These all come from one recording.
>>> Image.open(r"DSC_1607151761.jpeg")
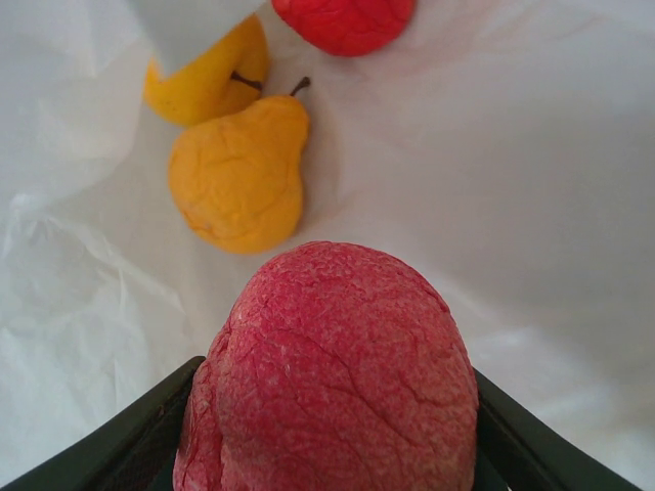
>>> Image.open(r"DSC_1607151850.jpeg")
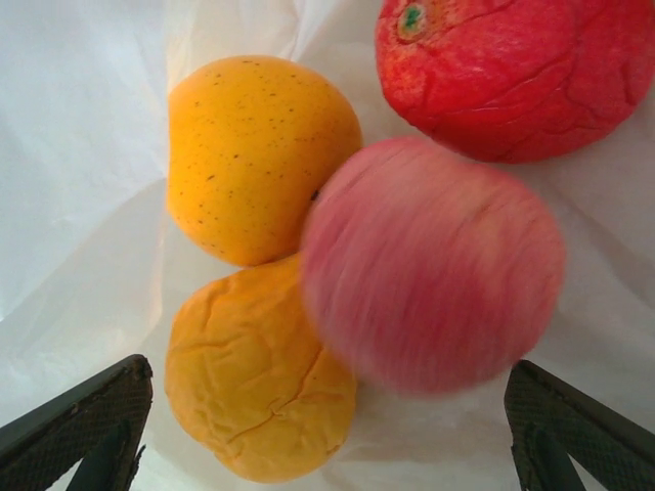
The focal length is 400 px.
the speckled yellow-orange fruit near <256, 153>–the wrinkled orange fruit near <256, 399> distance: 7.0 centimeters
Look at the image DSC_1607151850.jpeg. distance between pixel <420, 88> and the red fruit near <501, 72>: 1.8 centimeters
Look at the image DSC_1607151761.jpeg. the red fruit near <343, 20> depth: 17.4 centimeters
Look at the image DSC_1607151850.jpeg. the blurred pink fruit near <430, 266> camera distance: 8.5 centimeters
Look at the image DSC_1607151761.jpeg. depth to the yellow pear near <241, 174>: 19.2 centimeters
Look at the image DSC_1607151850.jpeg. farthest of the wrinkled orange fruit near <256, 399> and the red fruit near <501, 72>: the wrinkled orange fruit
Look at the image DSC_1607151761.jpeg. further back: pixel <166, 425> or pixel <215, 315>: pixel <215, 315>
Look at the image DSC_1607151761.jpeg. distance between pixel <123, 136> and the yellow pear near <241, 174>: 22.8 centimeters
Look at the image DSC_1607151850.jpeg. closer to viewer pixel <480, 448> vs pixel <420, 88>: pixel <420, 88>
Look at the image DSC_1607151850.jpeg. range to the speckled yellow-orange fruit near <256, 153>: 11.9 centimeters
